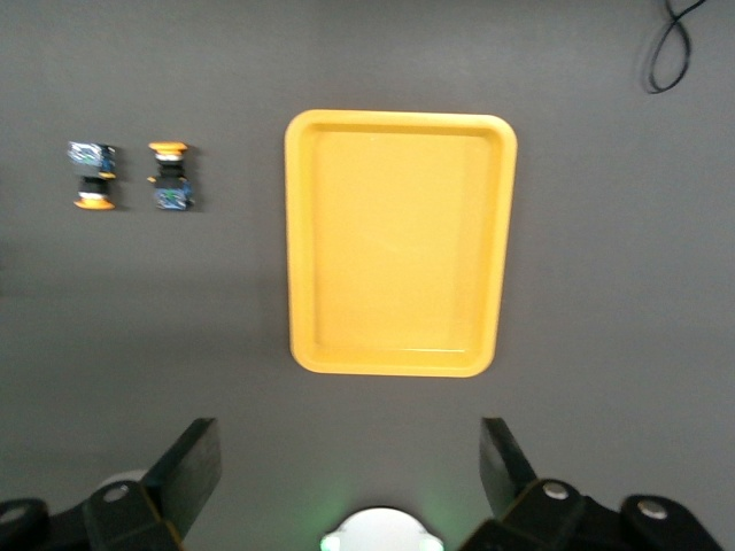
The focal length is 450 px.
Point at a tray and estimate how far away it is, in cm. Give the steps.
Pixel: (396, 242)
Edges: (392, 374), (401, 113)
Apparent size = sqrt((401 - 392)^2 + (374 - 113)^2) = 261 px
Real size: about 33.3 cm
Depth = focal length * real size / apparent size = 450 * 33.3 / 261 = 57.4 cm
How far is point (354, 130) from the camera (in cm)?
52.6
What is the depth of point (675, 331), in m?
0.601
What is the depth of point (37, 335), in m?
0.625
